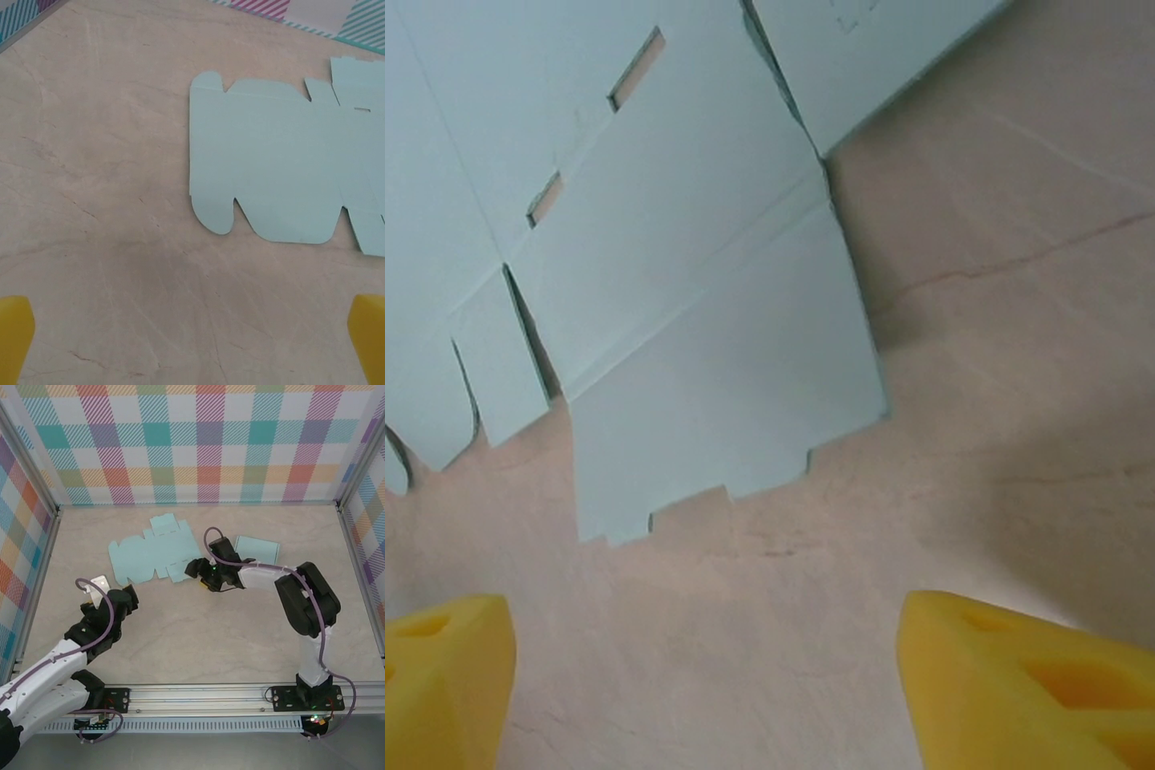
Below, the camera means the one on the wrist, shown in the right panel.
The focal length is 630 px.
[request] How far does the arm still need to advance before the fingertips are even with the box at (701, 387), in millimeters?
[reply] 44 millimeters or so.
